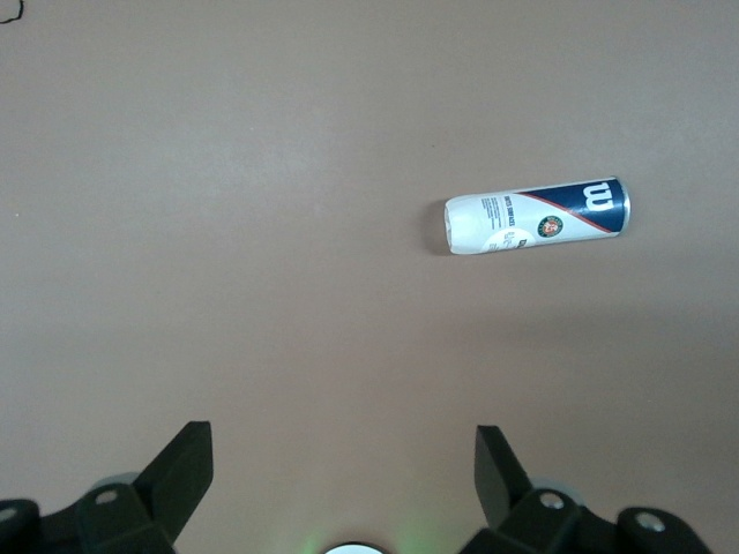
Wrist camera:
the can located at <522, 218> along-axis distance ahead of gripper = 38.2 cm
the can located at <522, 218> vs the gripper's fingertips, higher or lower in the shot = higher
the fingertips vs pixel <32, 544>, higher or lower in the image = higher
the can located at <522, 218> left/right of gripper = right
